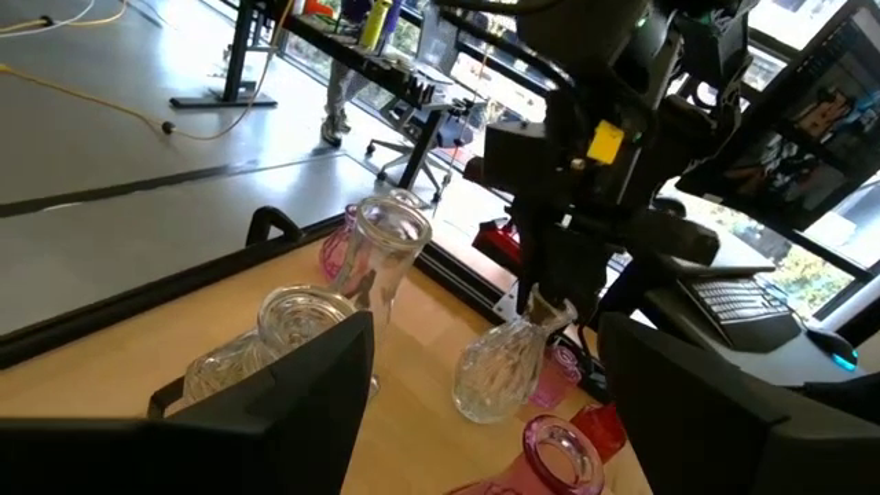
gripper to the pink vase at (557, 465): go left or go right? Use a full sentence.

Aligning the TCP with the pink vase at (557, 465) requires a shift to the right.

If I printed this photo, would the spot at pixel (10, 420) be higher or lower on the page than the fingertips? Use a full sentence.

In the photo, the spot at pixel (10, 420) appears lower than the fingertips.

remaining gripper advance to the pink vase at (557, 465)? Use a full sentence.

Projected onto the approach axis, the distance from the fingertips to the pink vase at (557, 465) comes to 3.5 cm.

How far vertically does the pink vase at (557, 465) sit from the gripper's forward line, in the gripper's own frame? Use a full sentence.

In the gripper's frame, the pink vase at (557, 465) sits relative to its pointing line, up or down, at 8.0 cm down.

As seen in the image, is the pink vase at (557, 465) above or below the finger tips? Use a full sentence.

The pink vase at (557, 465) appears below the finger tips in the image.

